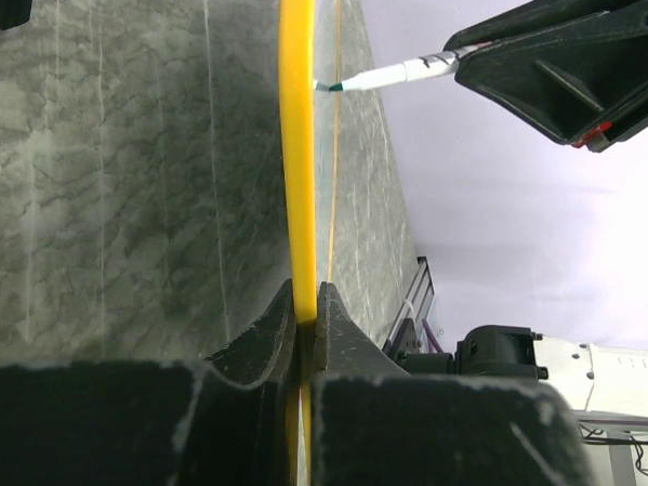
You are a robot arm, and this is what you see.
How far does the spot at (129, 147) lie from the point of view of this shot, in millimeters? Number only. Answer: 197
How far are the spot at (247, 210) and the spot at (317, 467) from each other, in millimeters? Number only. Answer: 254
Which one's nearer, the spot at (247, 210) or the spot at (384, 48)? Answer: spot at (247, 210)
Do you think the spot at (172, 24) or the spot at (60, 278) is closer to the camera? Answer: spot at (60, 278)
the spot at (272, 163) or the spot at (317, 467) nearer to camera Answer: spot at (317, 467)
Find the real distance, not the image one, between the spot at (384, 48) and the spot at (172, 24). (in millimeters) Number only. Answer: 487
